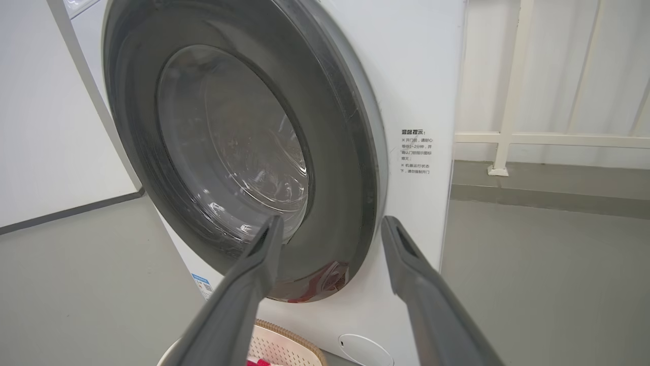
Prompt: Okay, how far behind the spot at pixel (x=389, y=48) does the spot at pixel (x=427, y=199) sit in mm? No need to be exact.
Response: 47 mm

Prompt: the depth at the spot at pixel (x=446, y=82) in mm? No need to be exact.
Response: 206 mm

Prompt: Find which of the spot at pixel (x=243, y=156) and the spot at pixel (x=117, y=214) lies farther from the camera.
Response: the spot at pixel (x=117, y=214)

Prompt: Say the depth of the spot at pixel (x=204, y=244). [mm] No need to be exact.
Response: 456 mm

Prompt: What is the Euclidean distance between the spot at pixel (x=427, y=199) and the spot at pixel (x=117, y=214) in mm? No need to be exact.
Response: 1653 mm

Prompt: Tell me how far into the scene the spot at pixel (x=344, y=304) sits, measured from the camera. [mm] No need to be exact.
Response: 409 mm

Prompt: Measure how far the spot at pixel (x=446, y=82) and the spot at pixel (x=204, y=244) are from each other. [mm] No need to be exact.
Response: 449 mm

